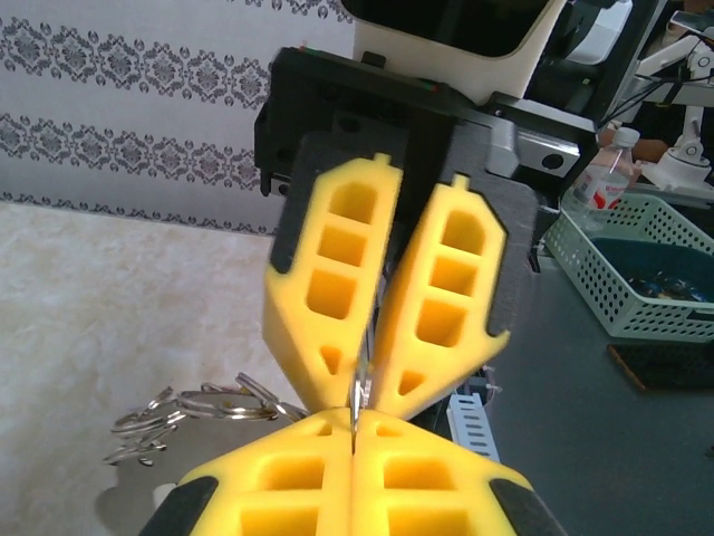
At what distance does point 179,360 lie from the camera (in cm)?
47.4

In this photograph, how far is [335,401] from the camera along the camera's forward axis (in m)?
0.094

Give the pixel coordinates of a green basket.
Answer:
[636, 280]

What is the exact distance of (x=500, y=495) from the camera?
6.0 centimetres

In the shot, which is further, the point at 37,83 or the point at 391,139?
the point at 37,83

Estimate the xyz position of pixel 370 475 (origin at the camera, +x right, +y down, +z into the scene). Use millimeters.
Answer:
(3, 31, 66)

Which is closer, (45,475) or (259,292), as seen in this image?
(45,475)

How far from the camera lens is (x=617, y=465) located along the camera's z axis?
18.03 inches

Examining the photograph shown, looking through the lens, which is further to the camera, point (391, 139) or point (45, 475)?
point (45, 475)

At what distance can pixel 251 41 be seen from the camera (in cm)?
58.5

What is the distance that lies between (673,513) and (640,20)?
0.473 meters

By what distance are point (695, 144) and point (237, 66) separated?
42.29 inches

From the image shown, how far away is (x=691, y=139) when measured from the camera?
3.400 ft

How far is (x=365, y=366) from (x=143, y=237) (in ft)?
2.030

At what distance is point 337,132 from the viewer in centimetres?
11.3

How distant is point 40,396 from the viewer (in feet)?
1.355

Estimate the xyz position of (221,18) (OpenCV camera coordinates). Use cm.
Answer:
(-16.7, -33.0, 56.7)

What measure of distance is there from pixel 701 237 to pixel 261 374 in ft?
2.542
